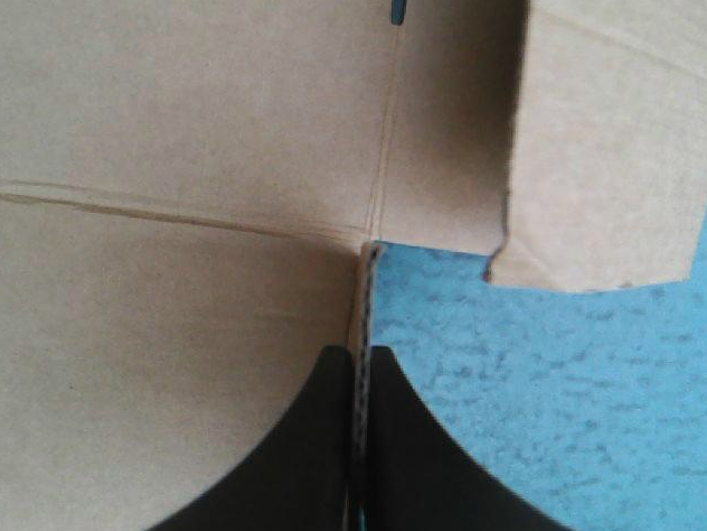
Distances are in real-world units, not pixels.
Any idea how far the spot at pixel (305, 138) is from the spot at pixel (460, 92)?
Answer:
around 44 mm
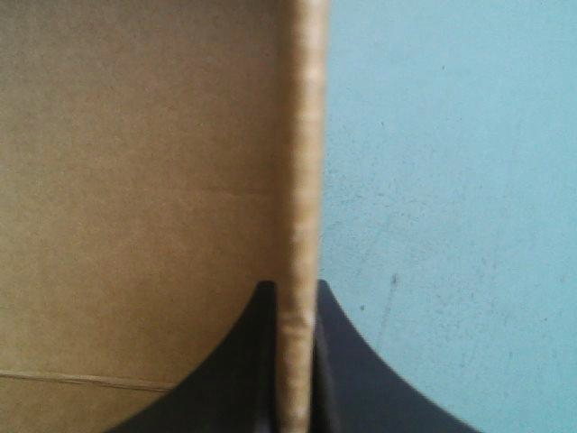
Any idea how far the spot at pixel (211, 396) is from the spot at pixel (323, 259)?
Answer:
around 326 mm
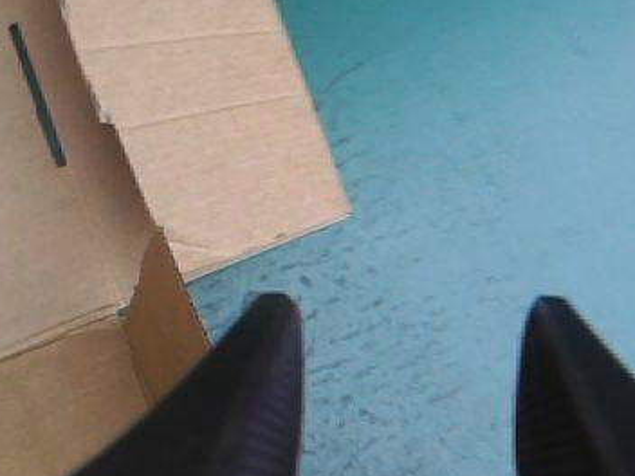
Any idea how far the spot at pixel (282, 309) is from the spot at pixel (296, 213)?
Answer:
around 271 mm
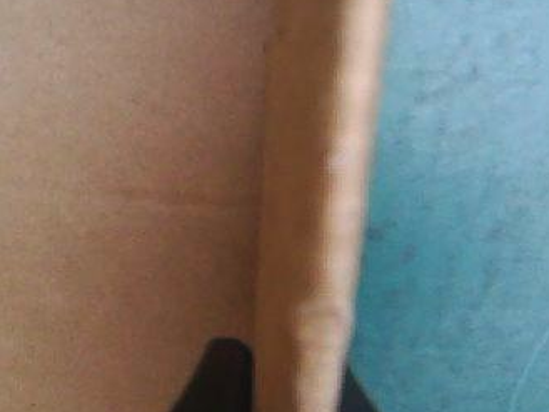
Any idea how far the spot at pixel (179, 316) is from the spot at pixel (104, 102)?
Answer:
around 44 mm
